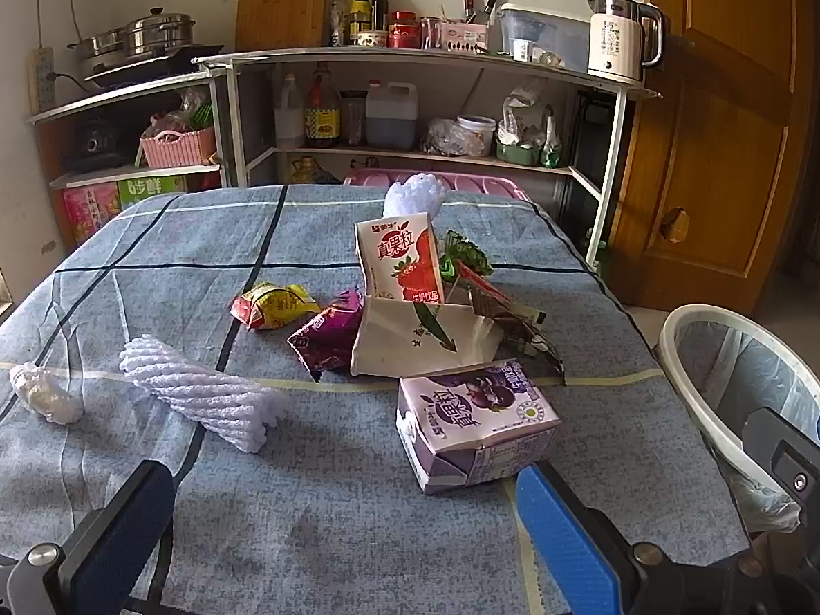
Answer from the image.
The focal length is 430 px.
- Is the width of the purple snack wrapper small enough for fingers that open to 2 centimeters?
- Nope
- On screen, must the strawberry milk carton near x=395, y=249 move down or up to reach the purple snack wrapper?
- Down
